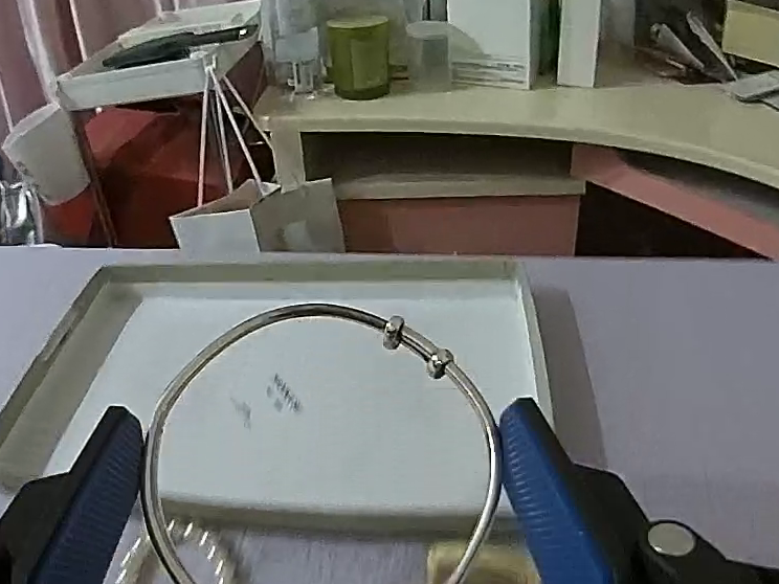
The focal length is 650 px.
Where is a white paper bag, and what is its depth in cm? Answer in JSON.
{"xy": [257, 218], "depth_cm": 72.7}
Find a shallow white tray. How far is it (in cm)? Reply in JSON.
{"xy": [303, 426], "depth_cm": 33.9}
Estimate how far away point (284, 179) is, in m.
0.78
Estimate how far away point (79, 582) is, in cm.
7.6
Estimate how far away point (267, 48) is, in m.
0.80
